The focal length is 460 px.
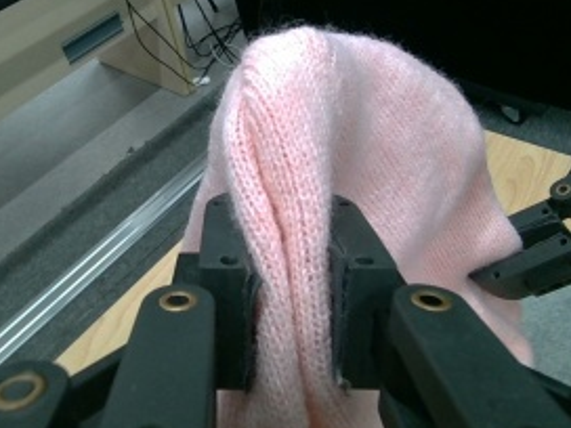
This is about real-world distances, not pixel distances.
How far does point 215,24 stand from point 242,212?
82.95 inches

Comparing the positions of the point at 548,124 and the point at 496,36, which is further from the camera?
the point at 548,124

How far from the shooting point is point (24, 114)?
66.78 inches

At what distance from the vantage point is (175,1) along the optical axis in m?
1.459

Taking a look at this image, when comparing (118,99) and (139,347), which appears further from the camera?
(118,99)

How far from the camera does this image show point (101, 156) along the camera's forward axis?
148.7cm

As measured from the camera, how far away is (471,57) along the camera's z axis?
1320 mm

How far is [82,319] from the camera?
110.2 cm

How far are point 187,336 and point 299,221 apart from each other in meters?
0.032

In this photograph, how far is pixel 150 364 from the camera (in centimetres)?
5.7

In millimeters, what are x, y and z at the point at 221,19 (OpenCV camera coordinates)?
(-292, -877, 2014)

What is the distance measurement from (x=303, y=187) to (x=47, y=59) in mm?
1362

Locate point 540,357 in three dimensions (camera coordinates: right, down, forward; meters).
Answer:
(0.193, 0.110, 0.374)

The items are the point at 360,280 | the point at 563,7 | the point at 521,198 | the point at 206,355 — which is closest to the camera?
the point at 206,355

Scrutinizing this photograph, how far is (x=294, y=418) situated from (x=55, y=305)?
122.2cm

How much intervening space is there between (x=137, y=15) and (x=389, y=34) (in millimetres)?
781

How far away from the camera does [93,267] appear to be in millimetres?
1198

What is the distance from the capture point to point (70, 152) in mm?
1519

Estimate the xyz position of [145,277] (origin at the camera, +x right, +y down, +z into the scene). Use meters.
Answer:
(-0.143, 0.066, 0.455)

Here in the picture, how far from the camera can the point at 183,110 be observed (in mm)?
1613

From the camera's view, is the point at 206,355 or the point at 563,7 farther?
the point at 563,7

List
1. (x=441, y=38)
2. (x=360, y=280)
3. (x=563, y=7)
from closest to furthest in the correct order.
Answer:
(x=360, y=280)
(x=563, y=7)
(x=441, y=38)

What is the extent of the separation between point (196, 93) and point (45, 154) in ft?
1.937
